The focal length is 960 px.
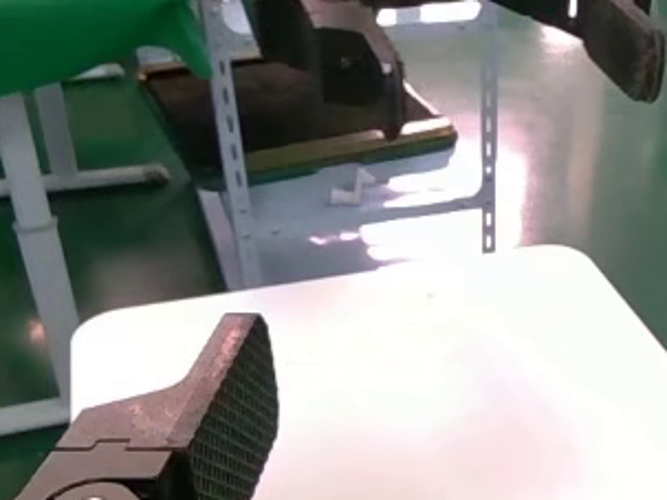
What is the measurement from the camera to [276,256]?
1.832 metres

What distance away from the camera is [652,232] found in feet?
7.467

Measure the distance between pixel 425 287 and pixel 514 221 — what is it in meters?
1.392

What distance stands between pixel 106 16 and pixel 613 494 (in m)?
0.964

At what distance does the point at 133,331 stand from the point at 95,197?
1.535m

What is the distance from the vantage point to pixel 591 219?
2.349 m

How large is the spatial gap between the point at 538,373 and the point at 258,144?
0.970 meters

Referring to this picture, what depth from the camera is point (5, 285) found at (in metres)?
2.144

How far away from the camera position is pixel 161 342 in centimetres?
95.0

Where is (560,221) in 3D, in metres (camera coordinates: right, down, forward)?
(0.565, -0.072, 2.342)

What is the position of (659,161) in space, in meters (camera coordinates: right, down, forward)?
(0.910, -0.250, 2.588)

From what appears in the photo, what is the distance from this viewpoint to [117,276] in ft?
7.015

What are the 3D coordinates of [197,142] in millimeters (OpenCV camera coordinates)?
(-222, -183, 1722)

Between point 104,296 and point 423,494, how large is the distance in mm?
1423

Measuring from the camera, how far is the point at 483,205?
5.883ft

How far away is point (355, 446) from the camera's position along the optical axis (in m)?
0.817

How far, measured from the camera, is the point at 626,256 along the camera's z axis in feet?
7.199

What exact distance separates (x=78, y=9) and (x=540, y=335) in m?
0.798
